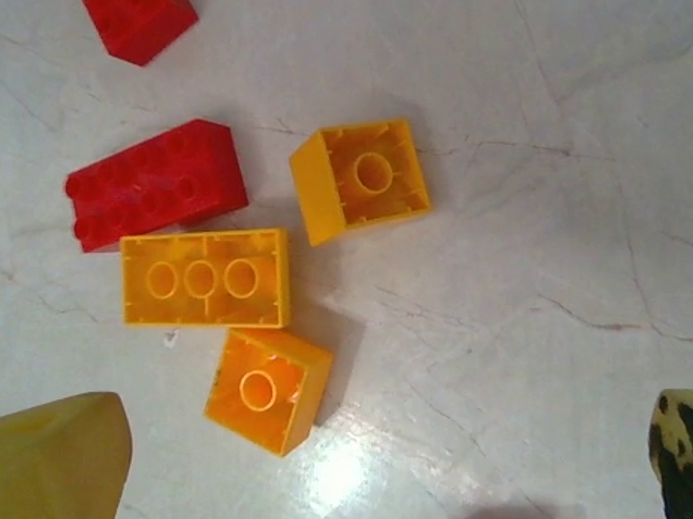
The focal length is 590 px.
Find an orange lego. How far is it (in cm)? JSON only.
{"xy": [271, 374], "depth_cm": 18.9}
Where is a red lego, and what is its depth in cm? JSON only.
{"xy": [138, 5], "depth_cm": 21.4}
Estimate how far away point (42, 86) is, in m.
0.25
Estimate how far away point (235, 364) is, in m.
0.19
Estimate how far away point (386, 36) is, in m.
0.20
